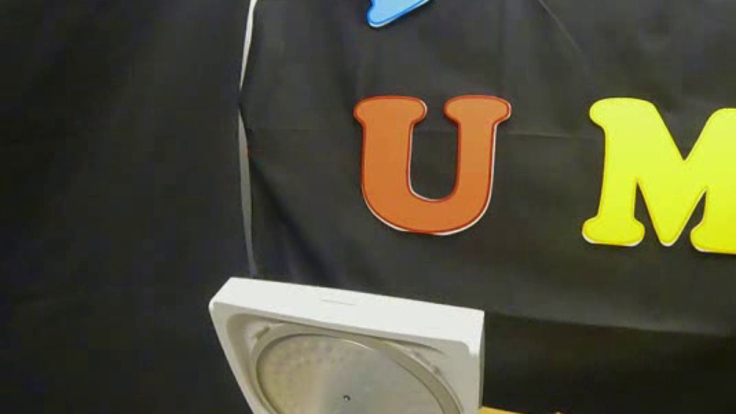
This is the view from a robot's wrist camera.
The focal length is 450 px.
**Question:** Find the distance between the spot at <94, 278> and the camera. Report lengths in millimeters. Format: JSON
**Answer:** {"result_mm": 723}

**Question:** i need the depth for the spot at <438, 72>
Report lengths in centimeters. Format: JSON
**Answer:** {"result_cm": 82.3}

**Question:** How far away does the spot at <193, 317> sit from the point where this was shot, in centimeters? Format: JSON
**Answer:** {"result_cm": 89.1}

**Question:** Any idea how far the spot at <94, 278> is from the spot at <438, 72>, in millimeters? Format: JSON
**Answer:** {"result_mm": 811}

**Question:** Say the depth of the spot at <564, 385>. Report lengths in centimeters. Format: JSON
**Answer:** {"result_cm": 70.5}

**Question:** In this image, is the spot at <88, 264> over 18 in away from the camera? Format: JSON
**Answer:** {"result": true}

